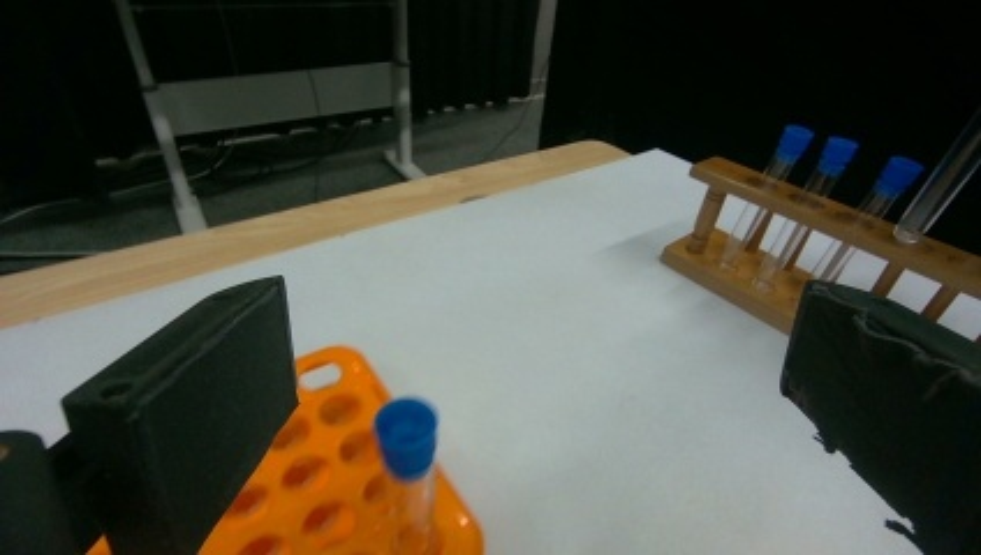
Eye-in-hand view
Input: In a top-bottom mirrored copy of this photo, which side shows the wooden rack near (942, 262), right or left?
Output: right
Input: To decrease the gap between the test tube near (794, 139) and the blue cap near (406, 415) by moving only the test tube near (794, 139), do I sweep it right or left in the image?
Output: left
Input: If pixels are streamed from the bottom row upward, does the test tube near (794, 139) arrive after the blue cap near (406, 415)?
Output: yes
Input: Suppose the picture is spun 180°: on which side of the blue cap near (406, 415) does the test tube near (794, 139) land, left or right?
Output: left
